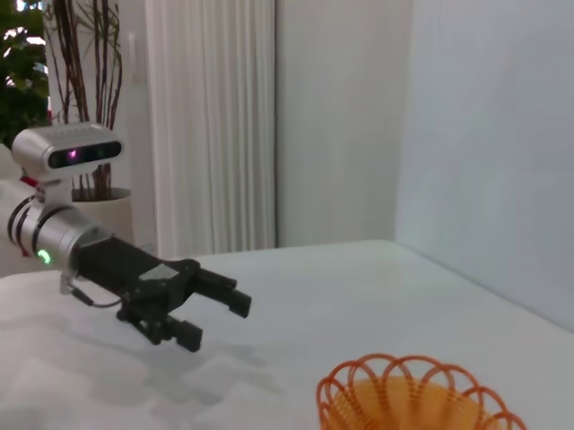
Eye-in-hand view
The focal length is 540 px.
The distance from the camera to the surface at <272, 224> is 2.042 m.
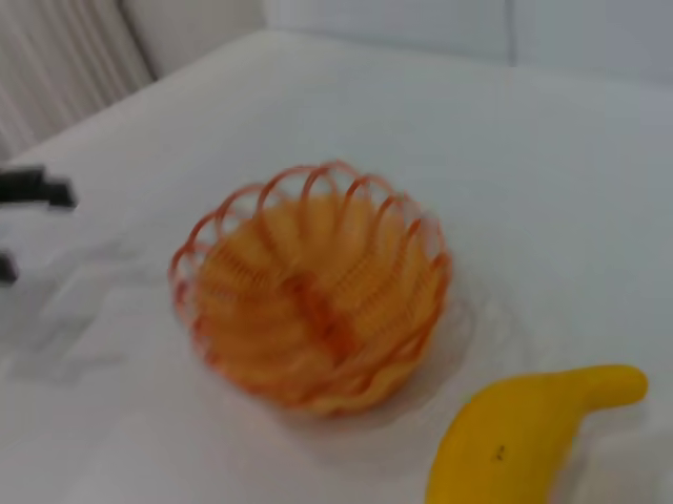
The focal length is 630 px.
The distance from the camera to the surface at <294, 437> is 0.296 m.
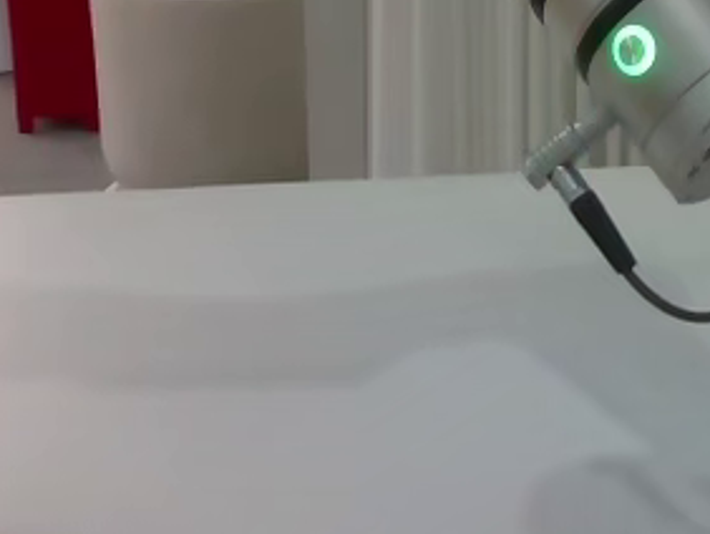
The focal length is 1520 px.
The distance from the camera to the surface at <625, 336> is 0.617 m.
